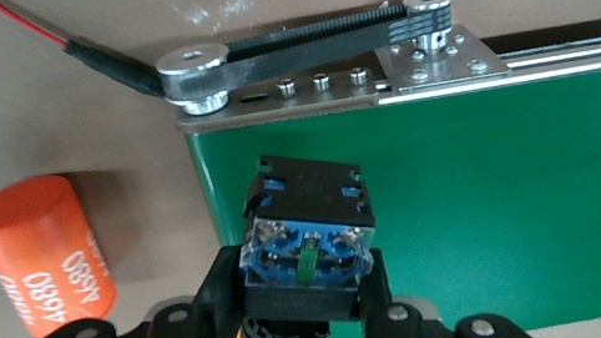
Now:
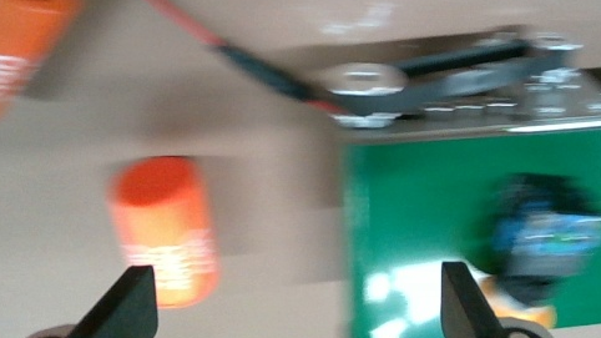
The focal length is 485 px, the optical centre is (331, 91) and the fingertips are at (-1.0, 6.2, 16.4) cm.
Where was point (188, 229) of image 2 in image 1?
[56, 253]
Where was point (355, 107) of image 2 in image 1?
[173, 89]
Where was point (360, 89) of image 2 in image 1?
[180, 68]
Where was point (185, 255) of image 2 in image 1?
[56, 282]
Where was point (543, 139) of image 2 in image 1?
[401, 109]
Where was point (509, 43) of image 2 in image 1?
[382, 9]
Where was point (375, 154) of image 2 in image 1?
[215, 140]
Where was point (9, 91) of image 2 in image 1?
out of view
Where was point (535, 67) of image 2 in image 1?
[402, 31]
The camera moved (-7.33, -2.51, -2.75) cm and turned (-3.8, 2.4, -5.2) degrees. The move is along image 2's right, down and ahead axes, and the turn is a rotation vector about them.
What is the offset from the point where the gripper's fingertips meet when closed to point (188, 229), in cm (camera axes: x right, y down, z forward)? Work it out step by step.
In image 1: (56, 253)
Lens distortion: small
Without the rotation = (56, 253) rotated by (3.8, -2.4, 5.2) degrees = (22, 195)
Disparity in x = 22 - 188 = -166 px
Pixels from centre = 22 - 331 = -309 px
Depth = (focal length · move right - pixels from centre · move ahead) / disparity = (485 · (-7.33) - (-309) · (-2.75)) / (-166) = (-3555.05 - 849.75) / (-166) = -4404.8 / (-166) = 26.5 cm
Right of the camera = (x - centre x) · depth / focal length = (188 - 331) · 26.5 / 485 = -7.8 cm
Down from the camera = (y - centre y) · depth / focal length = (229 - 91) · 26.5 / 485 = 7.5 cm
From the fingertips = (right, down, depth) - fingertips = (-7.8, 7.5, 26.5) - (-1.0, 6.2, 16.4) = (-6.8, 1.3, 10.1) cm
Between the fingers? no
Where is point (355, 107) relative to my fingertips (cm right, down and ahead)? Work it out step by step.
In image 1: (173, 89)
Lens distortion: small
Without the rotation = (173, 89) rotated by (3.8, -2.4, 5.2) degrees = (152, 41)
Disparity in x = 152 - 355 = -203 px
Pixels from centre = 152 - 331 = -179 px
Depth = (focal length · move right - pixels from centre · move ahead) / disparity = (485 · (-7.33) - (-179) · (-2.75)) / (-203) = (-3555.05 - 492.25) / (-203) = -4047.3 / (-203) = 19.9 cm
Right of the camera = (x - centre x) · depth / focal length = (355 - 331) · 19.9 / 485 = 1.0 cm
Down from the camera = (y - centre y) · depth / focal length = (107 - 91) · 19.9 / 485 = 0.7 cm
From the fingertips = (right, down, depth) - fingertips = (1.0, 0.7, 19.9) - (-1.0, 6.2, 16.4) = (2.0, -5.5, 3.5) cm
Between the fingers? no
